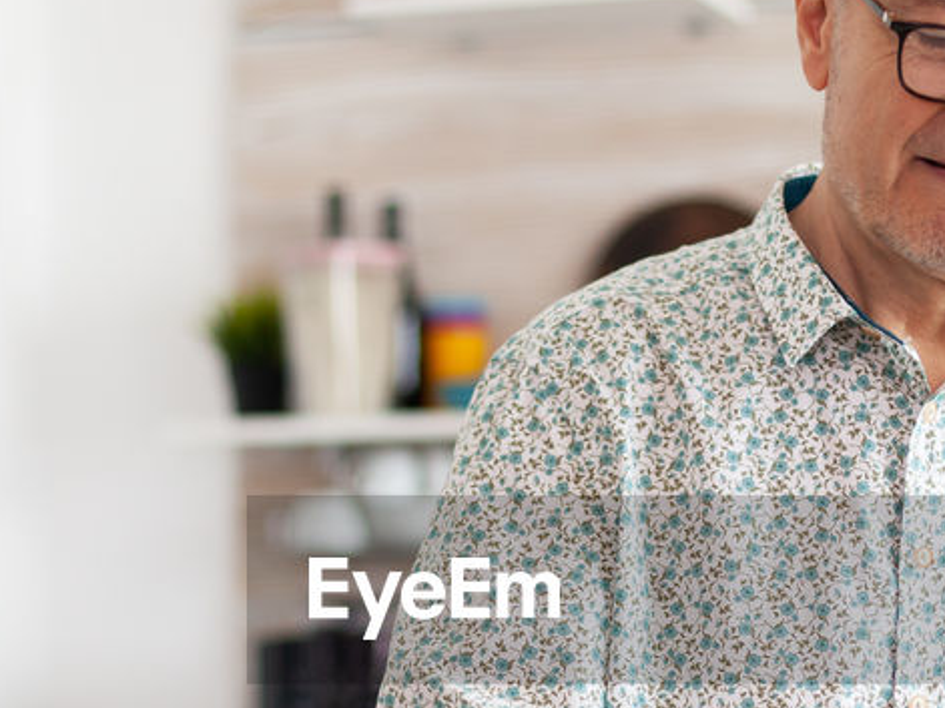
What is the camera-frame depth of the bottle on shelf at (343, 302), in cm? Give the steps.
Opposite edges: (337, 187), (336, 415)
True size across the line of sight ~ 34.1 cm
Size in the image = sqrt((337 - 336)**2 + (415 - 187)**2) = 228 px
Focal length ~ 2540 px
Depth = focal length * true size / size in the image = 2540 * 34.1 / 228 = 379.9 cm
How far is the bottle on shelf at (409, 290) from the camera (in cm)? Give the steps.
Opposite edges: (395, 197), (413, 409)
True size across the line of sight ~ 32.3 cm
Size in the image = sqrt((413 - 395)**2 + (409 - 197)**2) = 213 px
Depth = focal length * true size / size in the image = 2540 * 32.3 / 213 = 385.2 cm
